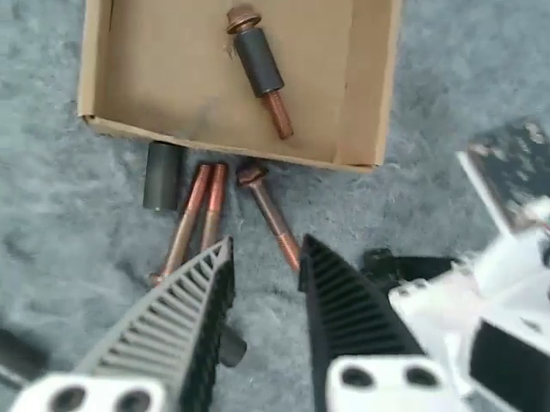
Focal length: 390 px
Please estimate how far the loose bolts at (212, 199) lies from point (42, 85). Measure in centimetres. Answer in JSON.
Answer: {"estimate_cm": 10}
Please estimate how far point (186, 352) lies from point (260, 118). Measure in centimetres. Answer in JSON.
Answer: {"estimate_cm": 18}
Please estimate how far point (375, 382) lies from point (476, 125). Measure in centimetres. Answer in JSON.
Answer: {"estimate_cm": 29}
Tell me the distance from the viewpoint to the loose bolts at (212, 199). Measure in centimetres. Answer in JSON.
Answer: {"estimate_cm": 22}
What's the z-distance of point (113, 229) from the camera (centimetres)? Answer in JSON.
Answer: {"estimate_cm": 21}
